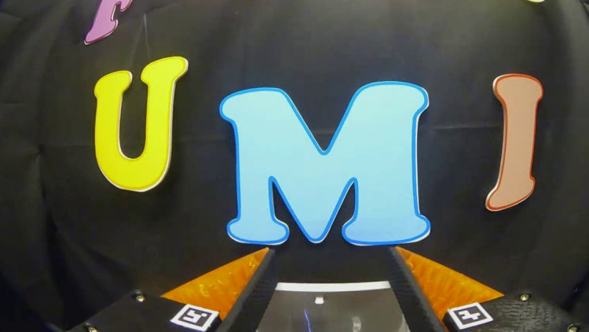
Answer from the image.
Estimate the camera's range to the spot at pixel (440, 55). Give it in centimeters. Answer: 32.6 cm
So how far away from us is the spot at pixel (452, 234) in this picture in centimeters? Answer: 37.7 cm
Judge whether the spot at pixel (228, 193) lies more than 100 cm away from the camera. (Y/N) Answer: N
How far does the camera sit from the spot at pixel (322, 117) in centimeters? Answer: 37.3 cm
